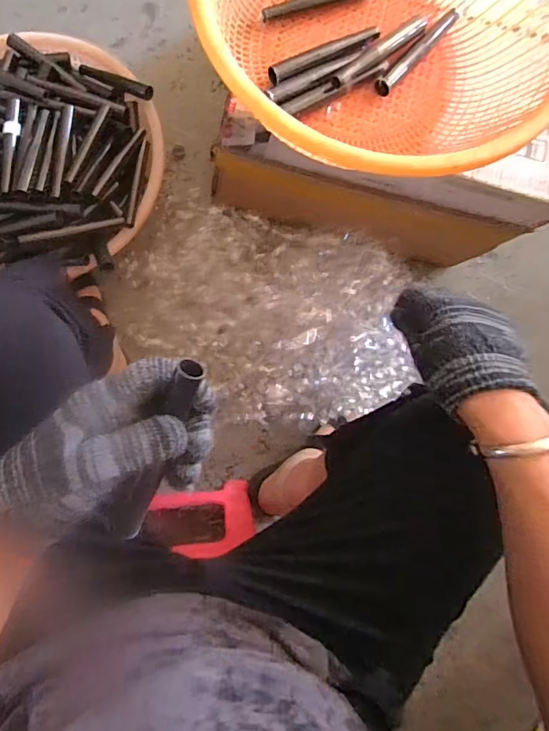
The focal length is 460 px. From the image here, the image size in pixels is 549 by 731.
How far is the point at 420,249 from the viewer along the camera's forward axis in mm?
814

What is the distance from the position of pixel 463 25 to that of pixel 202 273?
488 mm

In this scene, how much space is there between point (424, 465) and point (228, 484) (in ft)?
1.265

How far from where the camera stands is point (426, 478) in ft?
1.636

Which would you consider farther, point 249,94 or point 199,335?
point 199,335

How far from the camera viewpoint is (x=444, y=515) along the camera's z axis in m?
0.495

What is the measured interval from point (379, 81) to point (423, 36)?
0.302 ft

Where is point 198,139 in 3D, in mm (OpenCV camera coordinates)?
(-150, -445, 832)

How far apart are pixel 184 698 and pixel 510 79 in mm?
652

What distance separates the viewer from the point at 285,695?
12.54 inches

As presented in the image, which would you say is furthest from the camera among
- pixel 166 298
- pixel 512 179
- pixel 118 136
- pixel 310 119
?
pixel 166 298

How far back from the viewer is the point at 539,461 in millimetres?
350

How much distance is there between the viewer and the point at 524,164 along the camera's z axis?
58.7 cm

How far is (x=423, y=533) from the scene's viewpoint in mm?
489

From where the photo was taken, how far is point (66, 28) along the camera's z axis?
2.434 ft

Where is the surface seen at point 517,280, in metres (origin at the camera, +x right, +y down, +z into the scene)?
(0.441, -0.172, 0.919)

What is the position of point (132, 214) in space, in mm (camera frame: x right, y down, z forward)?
(-218, -234, 652)

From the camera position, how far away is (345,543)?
0.485m

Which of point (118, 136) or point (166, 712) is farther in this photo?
point (118, 136)

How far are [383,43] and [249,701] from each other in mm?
641

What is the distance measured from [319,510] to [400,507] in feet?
0.254

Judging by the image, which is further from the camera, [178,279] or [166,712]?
[178,279]

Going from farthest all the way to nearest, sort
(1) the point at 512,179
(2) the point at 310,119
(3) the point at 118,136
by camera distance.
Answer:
1. (3) the point at 118,136
2. (1) the point at 512,179
3. (2) the point at 310,119
